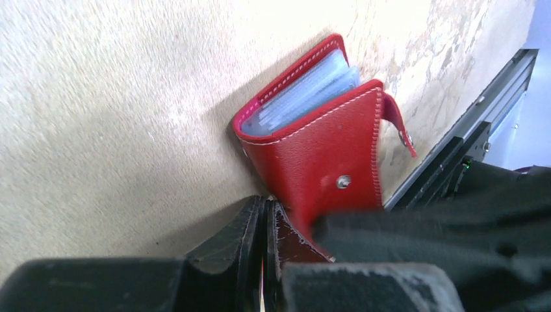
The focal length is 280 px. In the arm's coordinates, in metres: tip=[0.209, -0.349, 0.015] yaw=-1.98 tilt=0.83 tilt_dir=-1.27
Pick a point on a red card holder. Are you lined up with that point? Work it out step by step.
Red card holder: at (314, 159)
Going straight down, the gripper lands at: (256, 198)
Gap right in the image: about 0.014 m
Gap up in the image: about 0.027 m
Image right, in the arm's axes = (cos(yaw), sin(yaw)) = (cos(-1.98), sin(-1.98)) = (-0.398, -0.917)
Image up, in the arm's axes = (-sin(yaw), cos(yaw)) = (0.917, -0.398)
Move = gap right * image right + gap up * image up = 0.014 * (-0.398, -0.917) + 0.027 * (0.917, -0.398) = (0.019, -0.024) m
New position = tip + move = (0.209, -0.349) + (0.019, -0.024) = (0.228, -0.373) m
Distance to move = sqrt(0.019^2 + (-0.024)^2) = 0.031 m
Lined up (within 0.02 m)? 0.031 >= 0.02, so no
